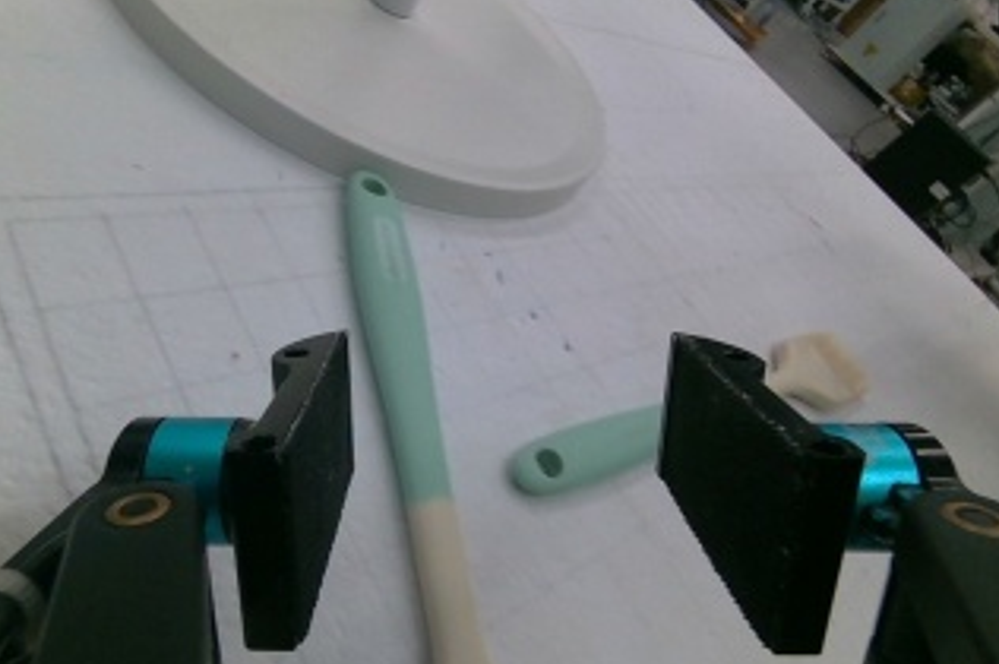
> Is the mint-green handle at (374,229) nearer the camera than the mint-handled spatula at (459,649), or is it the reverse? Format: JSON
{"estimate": "mint-handled spatula"}
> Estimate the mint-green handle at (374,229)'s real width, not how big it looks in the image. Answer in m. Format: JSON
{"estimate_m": 0.015}
